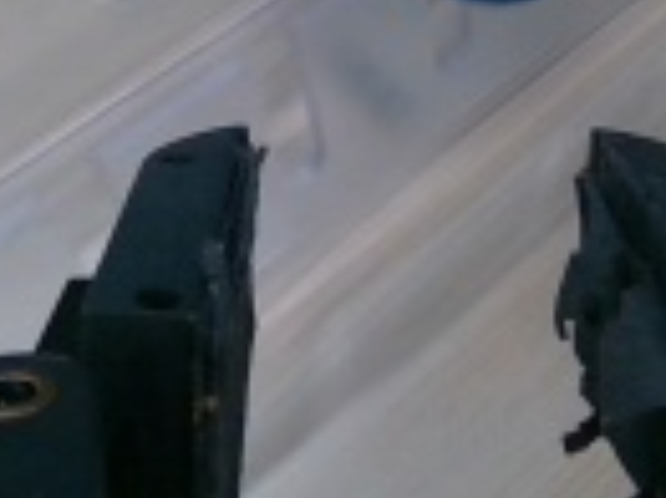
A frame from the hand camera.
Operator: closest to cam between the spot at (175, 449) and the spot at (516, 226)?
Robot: spot at (175, 449)
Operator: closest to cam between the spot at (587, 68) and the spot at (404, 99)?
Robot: spot at (404, 99)
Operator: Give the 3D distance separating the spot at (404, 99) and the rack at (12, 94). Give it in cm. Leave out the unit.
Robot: 8.3
